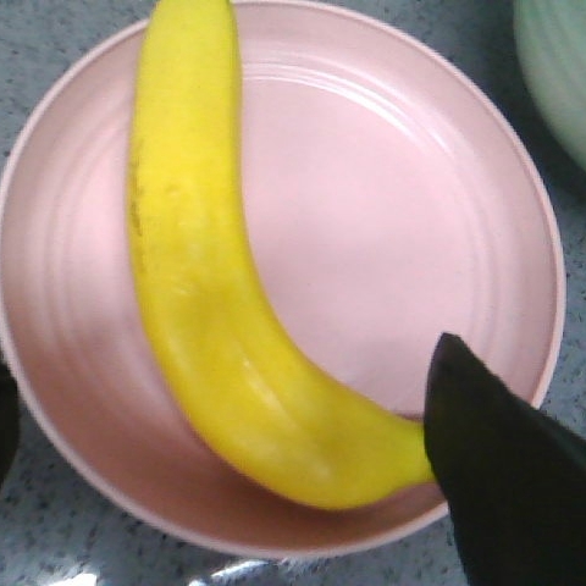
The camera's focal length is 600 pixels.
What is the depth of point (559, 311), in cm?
20.8
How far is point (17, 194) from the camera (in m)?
0.192
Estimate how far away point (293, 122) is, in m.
0.235
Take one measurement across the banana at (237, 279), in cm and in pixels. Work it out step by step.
Real size ~ 15.2 cm
Opposite edges: (139, 62), (341, 508)
Apparent size = sqrt((341 - 139)**2 + (508 - 62)**2) = 490 px
